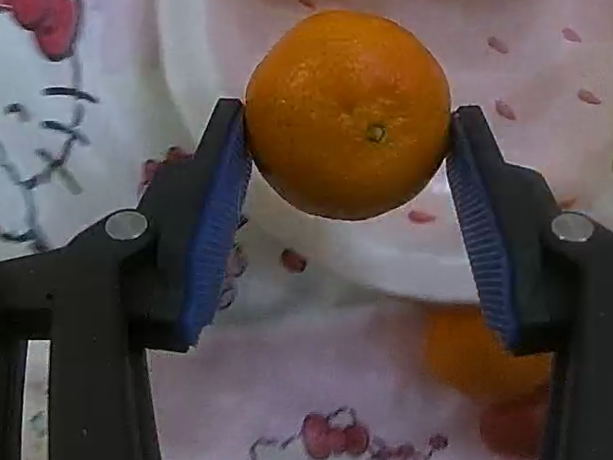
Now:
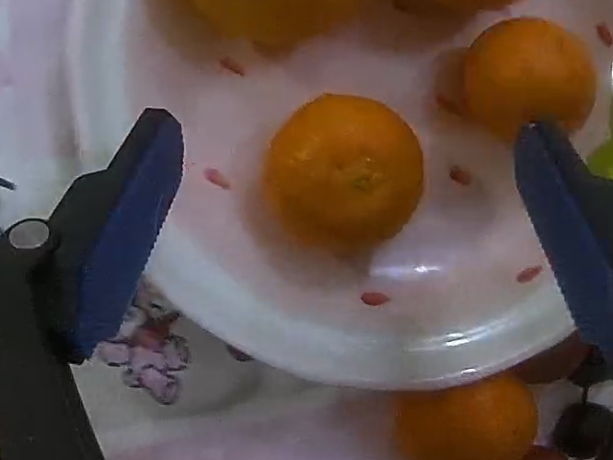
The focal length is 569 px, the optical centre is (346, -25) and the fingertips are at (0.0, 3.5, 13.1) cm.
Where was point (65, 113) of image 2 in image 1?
[149, 36]
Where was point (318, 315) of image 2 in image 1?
[369, 229]
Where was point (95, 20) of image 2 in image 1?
out of view
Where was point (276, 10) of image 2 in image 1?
out of view
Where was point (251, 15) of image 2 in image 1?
out of view
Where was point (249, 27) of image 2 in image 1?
out of view
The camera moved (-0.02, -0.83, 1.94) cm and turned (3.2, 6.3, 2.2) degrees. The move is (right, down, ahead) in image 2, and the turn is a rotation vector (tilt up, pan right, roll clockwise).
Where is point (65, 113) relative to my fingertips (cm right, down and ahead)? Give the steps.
Match in image 1: (149, 36)
Lens distortion: too large to triangulate
Depth ~ 14.8 cm
Right of the camera ~ -8.2 cm
Down from the camera ~ 4.0 cm
Offset = (right, down, depth) - fingertips = (-8.2, 4.0, 14.8) - (0.0, 3.5, 13.1) = (-8.2, 0.5, 1.7) cm
Between the fingers? no
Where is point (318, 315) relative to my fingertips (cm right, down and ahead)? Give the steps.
Match in image 1: (369, 229)
Lens distortion: too large to triangulate
Depth ~ 13.4 cm
Right of the camera ~ -0.7 cm
Down from the camera ~ 9.2 cm
Offset = (right, down, depth) - fingertips = (-0.7, 9.2, 13.4) - (0.0, 3.5, 13.1) = (-0.7, 5.7, 0.3) cm
Between the fingers? no
